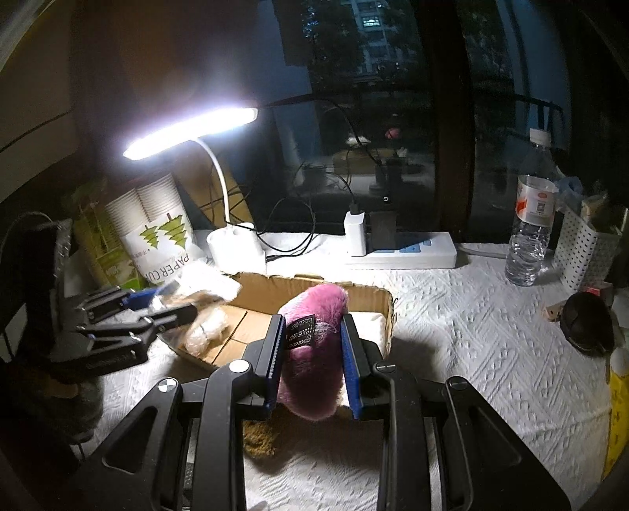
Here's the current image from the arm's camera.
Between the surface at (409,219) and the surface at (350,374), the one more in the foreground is the surface at (350,374).
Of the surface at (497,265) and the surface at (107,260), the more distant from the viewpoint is the surface at (107,260).
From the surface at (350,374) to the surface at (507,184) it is 47.5 cm.
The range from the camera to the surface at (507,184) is 33.3 cm.
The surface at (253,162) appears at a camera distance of 46.5 cm.
